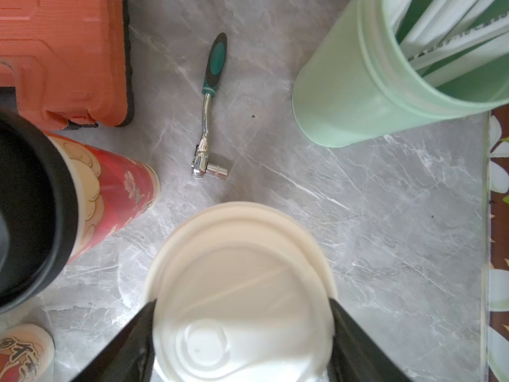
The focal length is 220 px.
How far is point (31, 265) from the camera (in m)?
0.088
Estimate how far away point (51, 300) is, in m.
0.266
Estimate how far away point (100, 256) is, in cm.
26.4
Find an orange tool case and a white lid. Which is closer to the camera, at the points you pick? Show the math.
Orange tool case: at (52, 48), depth ≈ 19.4 cm
White lid: at (239, 281), depth ≈ 8.2 cm
Compare the depths: 8.2 < 19.4
Closer to the camera: white lid
